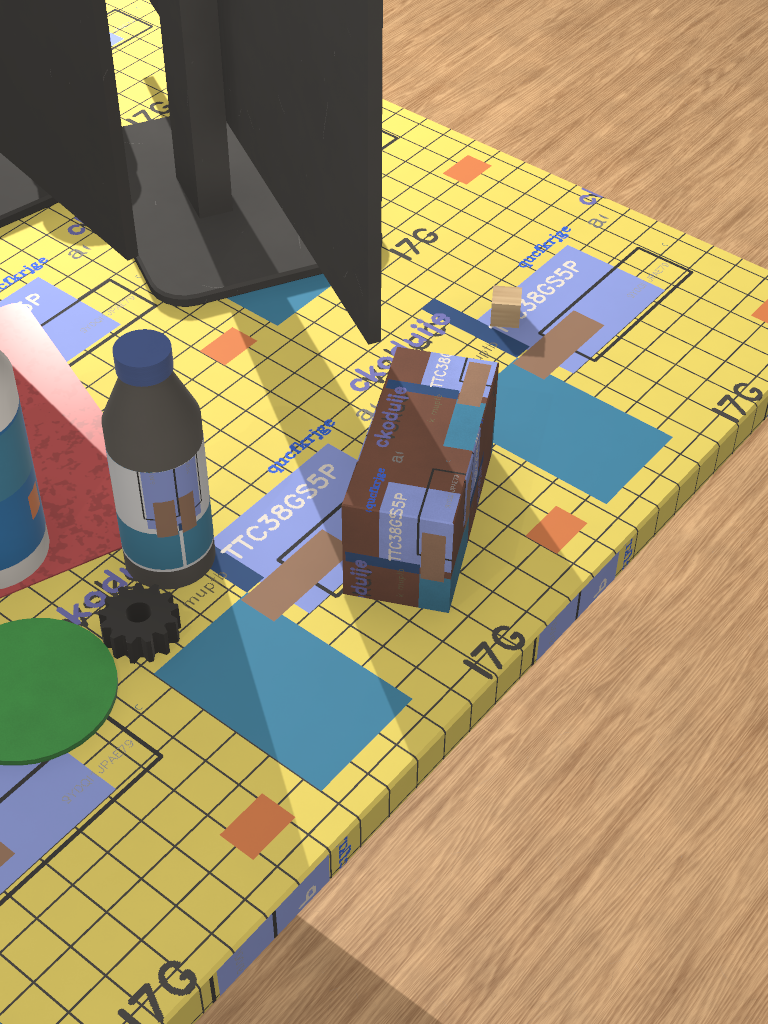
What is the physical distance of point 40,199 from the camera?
3.795 feet

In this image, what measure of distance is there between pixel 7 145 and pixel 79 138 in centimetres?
11.4

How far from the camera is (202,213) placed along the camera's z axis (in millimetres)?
1138

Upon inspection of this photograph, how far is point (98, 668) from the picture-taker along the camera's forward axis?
34.12 inches

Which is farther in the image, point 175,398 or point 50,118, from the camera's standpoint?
point 50,118

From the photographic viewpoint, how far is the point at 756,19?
107.17 inches

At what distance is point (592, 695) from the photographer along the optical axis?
5.659ft

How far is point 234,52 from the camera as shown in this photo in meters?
1.031

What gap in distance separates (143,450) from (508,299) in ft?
1.087

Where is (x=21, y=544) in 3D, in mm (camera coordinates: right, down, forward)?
(-203, 18, 896)

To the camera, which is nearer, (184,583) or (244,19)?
(184,583)

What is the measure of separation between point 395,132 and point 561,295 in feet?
0.754

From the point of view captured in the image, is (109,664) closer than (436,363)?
Yes

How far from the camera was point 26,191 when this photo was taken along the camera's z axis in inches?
45.76

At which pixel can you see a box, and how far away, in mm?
[419, 480], 869 mm

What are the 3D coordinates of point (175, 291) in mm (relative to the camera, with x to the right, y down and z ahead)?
(-141, -150, 1083)

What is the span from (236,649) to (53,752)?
0.115 m

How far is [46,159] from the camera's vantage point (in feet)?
3.265

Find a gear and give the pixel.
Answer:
(140,622)
